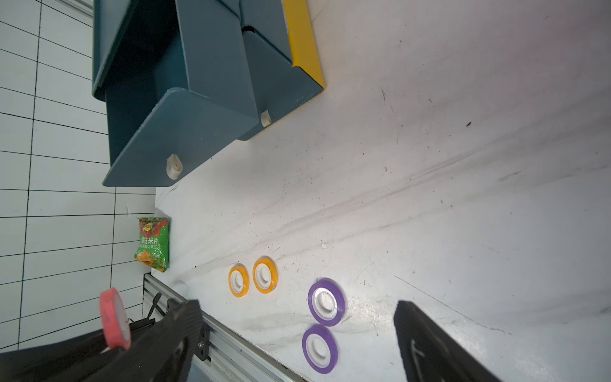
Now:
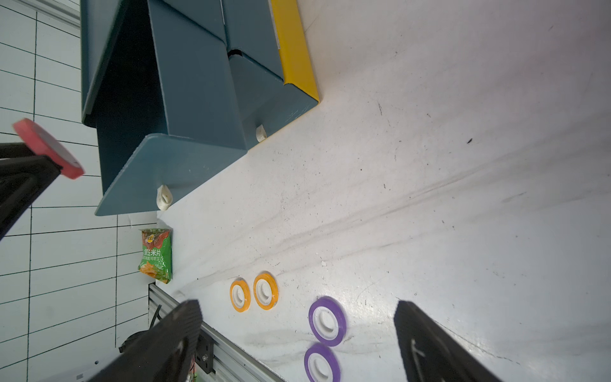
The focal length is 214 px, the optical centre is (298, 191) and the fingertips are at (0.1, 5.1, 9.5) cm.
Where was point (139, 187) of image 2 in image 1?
[150, 156]
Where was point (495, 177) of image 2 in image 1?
[493, 157]
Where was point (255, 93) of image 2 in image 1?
[263, 74]
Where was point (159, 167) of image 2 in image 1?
[174, 131]
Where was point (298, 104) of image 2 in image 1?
[304, 89]
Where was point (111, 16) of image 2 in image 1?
out of view
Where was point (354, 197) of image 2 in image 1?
[356, 180]
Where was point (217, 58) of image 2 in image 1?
[232, 32]
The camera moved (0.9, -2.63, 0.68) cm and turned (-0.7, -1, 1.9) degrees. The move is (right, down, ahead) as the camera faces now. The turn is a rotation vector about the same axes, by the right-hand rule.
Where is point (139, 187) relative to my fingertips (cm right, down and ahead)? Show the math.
Same point in image 1: (150, 156)
Lens distortion: small
With the camera's turn undone = (150, 156) rotated by (0.7, 1, -1.9) degrees = (154, 159)
Parallax in y = 159 - 187 = -28 px
Pixels from centre = 159 - 191 = -32 px
Depth = (focal length × move down - pixels from centre × move ahead) / parallax = (214 × (-2.63) - (-32) × 0.68) / (-28) = (-562.82 - (-21.76)) / (-28) = -541.06 / (-28) = 19.3 cm
Right of the camera = (x - centre x) × depth / focal length = (139 - 298) × 19.3 / 214 = -14.3 cm
Down from the camera = (y - centre y) × depth / focal length = (187 - 191) × 19.3 / 214 = -0.4 cm
From the fingertips = (right, down, depth) - fingertips = (-14.3, -0.4, 19.3) - (0.1, 5.1, 9.5) = (-14.4, -5.5, 9.8) cm
If I closed now, would that point be between the fingertips? no
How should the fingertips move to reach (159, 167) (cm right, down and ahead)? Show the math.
Same point in image 1: (174, 131)
Lens distortion: small
With the camera's turn undone = (174, 131) rotated by (0.7, 1, -1.9) degrees = (177, 133)
Parallax in y = 133 - 167 = -34 px
Pixels from centre = 133 - 191 = -58 px
Depth = (focal length × move down - pixels from centre × move ahead) / parallax = (214 × (-2.63) - (-58) × 0.68) / (-34) = (-562.82 - (-39.44)) / (-34) = -523.38 / (-34) = 15.4 cm
Right of the camera = (x - centre x) × depth / focal length = (159 - 298) × 15.4 / 214 = -10.0 cm
Down from the camera = (y - centre y) × depth / focal length = (167 - 191) × 15.4 / 214 = -1.7 cm
From the fingertips = (right, down, depth) - fingertips = (-10.0, -1.7, 15.4) - (0.1, 5.1, 9.5) = (-10.1, -6.8, 5.9) cm
If I closed now, would that point be between the fingertips? no
